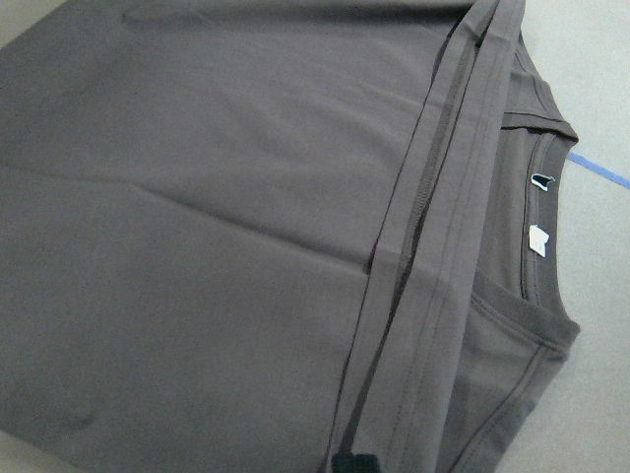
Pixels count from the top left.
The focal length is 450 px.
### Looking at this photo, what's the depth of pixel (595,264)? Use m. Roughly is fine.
0.29

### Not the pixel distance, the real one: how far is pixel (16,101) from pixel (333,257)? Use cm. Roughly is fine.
20

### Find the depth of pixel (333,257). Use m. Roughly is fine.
0.25

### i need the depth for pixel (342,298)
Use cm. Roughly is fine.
23

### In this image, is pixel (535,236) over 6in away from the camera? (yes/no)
Yes.

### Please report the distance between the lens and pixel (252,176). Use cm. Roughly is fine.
27

